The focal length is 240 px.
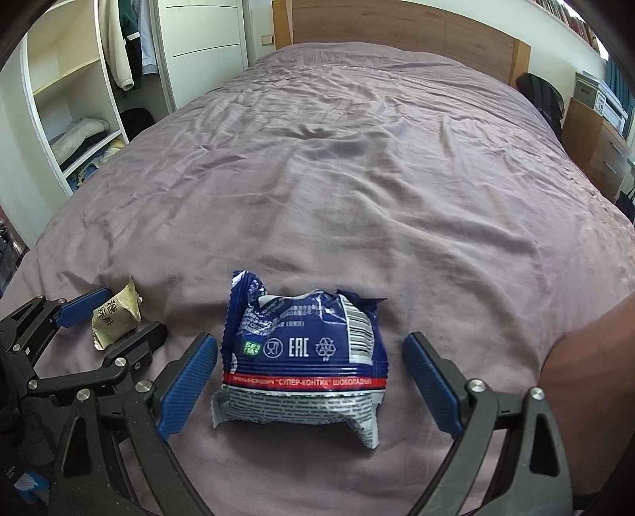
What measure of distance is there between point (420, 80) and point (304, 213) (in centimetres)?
86.3

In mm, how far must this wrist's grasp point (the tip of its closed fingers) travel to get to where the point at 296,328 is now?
43

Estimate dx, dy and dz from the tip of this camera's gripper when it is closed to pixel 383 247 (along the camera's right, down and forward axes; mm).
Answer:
(43, -48, 12)

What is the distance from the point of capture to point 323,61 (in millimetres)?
746

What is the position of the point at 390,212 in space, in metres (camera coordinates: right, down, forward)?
(0.058, -0.039, 0.166)

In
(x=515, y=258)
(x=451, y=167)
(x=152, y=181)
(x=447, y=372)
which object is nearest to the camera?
(x=447, y=372)

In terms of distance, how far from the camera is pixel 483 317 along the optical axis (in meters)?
0.11

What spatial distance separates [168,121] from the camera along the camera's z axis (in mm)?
460

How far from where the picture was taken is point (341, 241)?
15.2 centimetres

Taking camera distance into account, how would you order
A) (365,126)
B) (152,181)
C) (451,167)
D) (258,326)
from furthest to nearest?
(365,126) > (152,181) > (451,167) > (258,326)

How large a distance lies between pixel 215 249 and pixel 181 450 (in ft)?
0.42

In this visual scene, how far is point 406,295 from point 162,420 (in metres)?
0.12

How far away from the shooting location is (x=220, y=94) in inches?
22.07

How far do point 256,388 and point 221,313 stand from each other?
5.9 centimetres

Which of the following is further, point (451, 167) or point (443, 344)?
point (451, 167)

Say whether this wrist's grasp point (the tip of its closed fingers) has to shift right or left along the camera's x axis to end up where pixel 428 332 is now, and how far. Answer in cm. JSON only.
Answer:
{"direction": "right", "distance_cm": 5.9}

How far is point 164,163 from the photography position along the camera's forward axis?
27.4cm

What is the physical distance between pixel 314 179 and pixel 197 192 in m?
0.12

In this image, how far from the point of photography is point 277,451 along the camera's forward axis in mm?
87

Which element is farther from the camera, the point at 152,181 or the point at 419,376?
the point at 152,181

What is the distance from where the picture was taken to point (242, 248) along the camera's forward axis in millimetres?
157

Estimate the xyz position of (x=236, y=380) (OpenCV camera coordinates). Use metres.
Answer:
(-0.028, 0.044, 0.085)

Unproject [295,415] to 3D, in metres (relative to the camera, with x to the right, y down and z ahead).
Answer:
(-0.005, 0.055, 0.078)

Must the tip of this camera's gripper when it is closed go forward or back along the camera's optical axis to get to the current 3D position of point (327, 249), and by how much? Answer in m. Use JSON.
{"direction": "forward", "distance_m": 0.020}

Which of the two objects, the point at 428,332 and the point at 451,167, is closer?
the point at 428,332

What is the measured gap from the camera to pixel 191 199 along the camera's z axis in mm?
206

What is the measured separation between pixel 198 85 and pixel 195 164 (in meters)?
1.11
